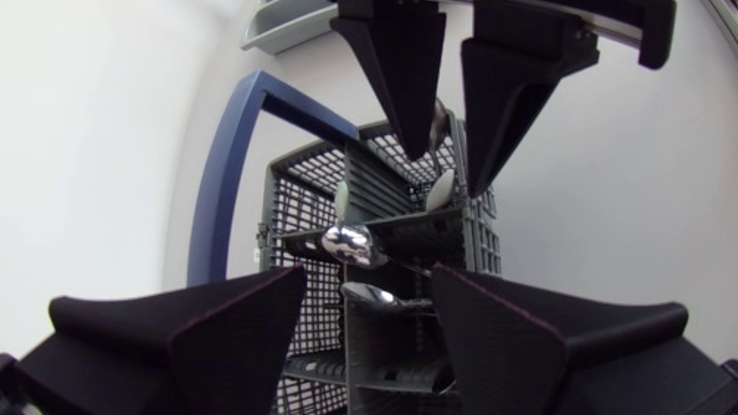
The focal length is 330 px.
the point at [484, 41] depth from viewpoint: 3 inches
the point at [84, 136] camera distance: 16 inches
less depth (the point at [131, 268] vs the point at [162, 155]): the point at [131, 268]
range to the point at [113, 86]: 18 inches
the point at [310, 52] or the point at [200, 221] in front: the point at [200, 221]
